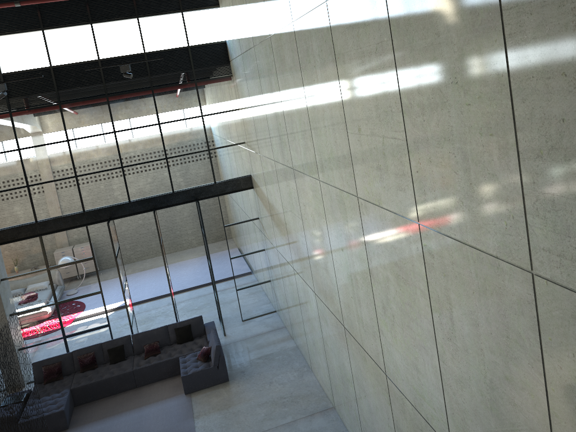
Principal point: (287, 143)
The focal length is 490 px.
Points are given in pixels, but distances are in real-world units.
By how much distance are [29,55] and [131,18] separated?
2.47 m

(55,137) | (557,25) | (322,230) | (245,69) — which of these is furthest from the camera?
(55,137)

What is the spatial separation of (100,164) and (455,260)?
9999 millimetres

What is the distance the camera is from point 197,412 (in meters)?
9.71

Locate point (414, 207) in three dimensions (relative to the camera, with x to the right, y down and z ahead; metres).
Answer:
(1.16, 0.59, 4.52)

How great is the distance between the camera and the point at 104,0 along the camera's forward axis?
1182cm

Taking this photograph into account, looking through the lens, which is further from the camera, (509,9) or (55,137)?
(55,137)

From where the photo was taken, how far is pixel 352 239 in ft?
20.7

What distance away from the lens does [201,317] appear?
12.0m

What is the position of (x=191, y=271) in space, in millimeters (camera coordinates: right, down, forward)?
(-3437, 4543, 17584)

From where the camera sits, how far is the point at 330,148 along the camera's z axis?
6.44 meters

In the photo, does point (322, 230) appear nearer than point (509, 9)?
No

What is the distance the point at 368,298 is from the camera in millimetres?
6166

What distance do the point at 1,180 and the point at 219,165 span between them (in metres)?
5.07

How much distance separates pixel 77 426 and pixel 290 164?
22.7 feet

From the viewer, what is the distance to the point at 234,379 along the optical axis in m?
10.6

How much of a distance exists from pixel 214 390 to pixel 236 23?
7831mm

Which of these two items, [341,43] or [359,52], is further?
[341,43]

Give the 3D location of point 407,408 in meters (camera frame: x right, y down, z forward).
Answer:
(1.37, 3.03, 5.65)

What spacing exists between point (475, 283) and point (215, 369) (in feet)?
26.9

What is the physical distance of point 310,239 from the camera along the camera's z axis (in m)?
8.35

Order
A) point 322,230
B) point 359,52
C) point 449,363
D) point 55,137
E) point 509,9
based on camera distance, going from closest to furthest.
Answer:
point 509,9 → point 449,363 → point 359,52 → point 322,230 → point 55,137

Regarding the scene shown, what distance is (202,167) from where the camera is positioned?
500 inches
